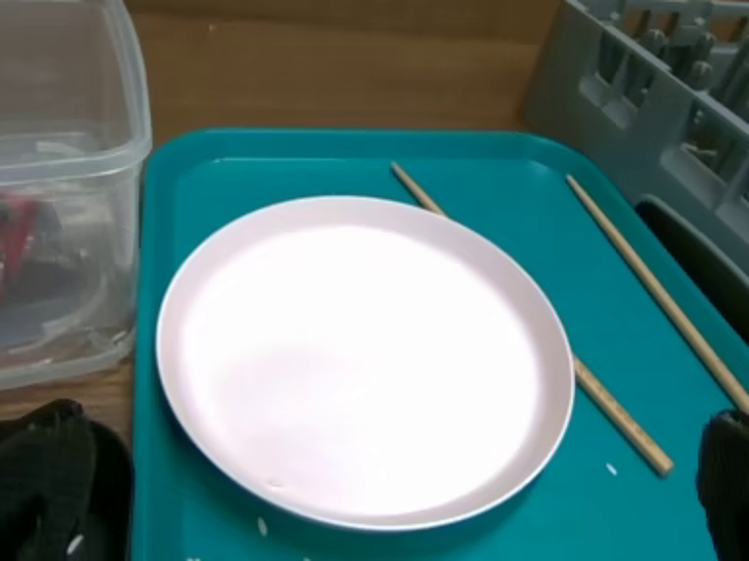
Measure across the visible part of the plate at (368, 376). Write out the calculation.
Physical size ≈ 17.9 cm
Edges: (159, 363), (570, 363)
Apparent size = 570 - 159 = 411 px
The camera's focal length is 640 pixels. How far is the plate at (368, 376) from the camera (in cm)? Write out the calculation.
Depth = focal length × physical size / apparent size = 640 × 17.9 / 411 = 27.9 cm
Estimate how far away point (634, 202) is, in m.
0.417
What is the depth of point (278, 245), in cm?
33.0
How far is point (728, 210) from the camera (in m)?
0.358
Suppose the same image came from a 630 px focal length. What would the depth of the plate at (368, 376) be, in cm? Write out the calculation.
Depth = focal length × physical size / apparent size = 630 × 17.9 / 411 = 27.4 cm
